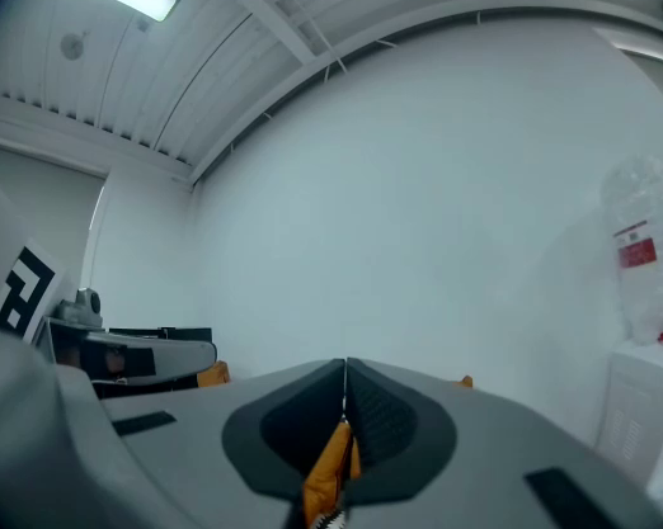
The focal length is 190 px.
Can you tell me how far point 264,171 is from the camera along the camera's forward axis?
4.154ft

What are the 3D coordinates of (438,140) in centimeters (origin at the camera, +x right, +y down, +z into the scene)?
(42.7, -50.8, 63.3)

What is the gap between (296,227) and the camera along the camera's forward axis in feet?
3.22

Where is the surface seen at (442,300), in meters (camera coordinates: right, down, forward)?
(0.358, 0.116, 0.561)

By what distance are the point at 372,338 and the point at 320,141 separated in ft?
3.49

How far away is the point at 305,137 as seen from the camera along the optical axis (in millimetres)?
1091

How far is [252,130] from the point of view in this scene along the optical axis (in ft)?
5.12

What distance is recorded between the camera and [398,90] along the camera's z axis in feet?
2.54

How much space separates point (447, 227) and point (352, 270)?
0.39m

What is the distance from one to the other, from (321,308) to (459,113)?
1.04m

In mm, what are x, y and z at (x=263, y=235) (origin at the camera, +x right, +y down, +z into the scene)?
(-411, -176, 1131)

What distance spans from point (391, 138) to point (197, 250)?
1941mm

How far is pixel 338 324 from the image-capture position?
2.492ft

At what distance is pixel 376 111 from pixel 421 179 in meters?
0.51

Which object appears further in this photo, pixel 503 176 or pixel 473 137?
pixel 473 137

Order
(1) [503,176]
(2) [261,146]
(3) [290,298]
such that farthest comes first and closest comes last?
1. (2) [261,146]
2. (3) [290,298]
3. (1) [503,176]

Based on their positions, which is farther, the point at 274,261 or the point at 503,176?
the point at 274,261

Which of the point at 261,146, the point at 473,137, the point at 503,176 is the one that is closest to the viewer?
the point at 503,176

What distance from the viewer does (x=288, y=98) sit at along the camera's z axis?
1.32m

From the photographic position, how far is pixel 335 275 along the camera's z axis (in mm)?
803

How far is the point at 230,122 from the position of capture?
1.55 meters

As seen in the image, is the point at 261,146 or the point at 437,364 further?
the point at 261,146

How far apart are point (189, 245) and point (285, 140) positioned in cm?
153.5
